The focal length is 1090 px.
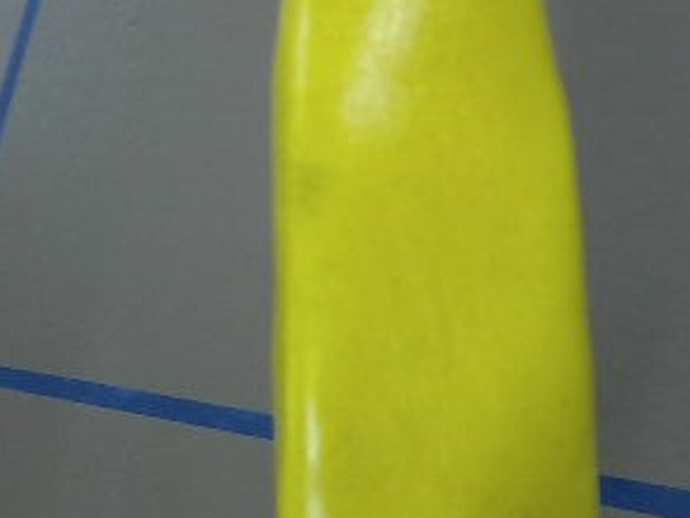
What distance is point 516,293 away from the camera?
0.131 m

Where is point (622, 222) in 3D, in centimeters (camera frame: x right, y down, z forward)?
(10.0, -1.3, 39.2)

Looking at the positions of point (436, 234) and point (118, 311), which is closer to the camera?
point (436, 234)

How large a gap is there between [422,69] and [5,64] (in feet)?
1.615

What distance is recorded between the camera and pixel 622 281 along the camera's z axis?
386mm

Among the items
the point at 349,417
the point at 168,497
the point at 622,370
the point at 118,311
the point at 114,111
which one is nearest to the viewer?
the point at 349,417

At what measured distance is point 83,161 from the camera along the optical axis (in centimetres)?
53.3

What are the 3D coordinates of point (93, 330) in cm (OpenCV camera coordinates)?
(-11.5, 3.2, 49.6)

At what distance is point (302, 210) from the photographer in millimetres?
141

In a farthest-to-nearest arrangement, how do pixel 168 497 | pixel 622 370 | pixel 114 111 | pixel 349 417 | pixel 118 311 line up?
pixel 114 111
pixel 118 311
pixel 168 497
pixel 622 370
pixel 349 417

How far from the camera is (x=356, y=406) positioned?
0.126m

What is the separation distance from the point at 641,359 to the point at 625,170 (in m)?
0.070

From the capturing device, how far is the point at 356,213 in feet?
0.441

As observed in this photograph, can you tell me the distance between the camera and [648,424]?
367 millimetres

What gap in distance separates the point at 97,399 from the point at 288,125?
360 millimetres

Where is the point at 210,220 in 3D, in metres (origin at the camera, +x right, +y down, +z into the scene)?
(-0.060, -0.017, 0.483)

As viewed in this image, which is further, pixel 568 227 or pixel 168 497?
pixel 168 497

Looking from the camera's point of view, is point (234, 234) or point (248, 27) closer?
point (234, 234)

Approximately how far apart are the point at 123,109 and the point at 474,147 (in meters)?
0.418

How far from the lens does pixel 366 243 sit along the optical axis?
0.132 meters

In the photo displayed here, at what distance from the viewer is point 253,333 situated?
1.490ft

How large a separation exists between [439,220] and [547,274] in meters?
0.015
